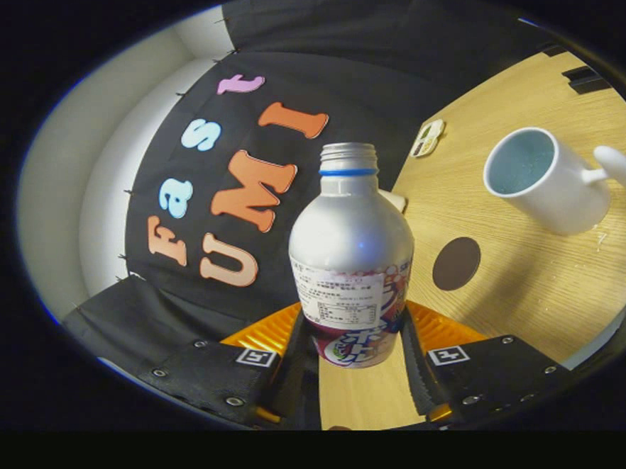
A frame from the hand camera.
Q1. How wide must the gripper open to fit around the silver bottle in cm? Leave out the unit.
A1. 5.6

Q2. What's the as-the-crow-flies distance from the silver bottle at (351, 249) to the wooden desk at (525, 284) in cm? Leave out the unit.
A2. 15.8

Q3. Which is closer to the camera if you compare the wooden desk and the silver bottle?
A3. silver bottle

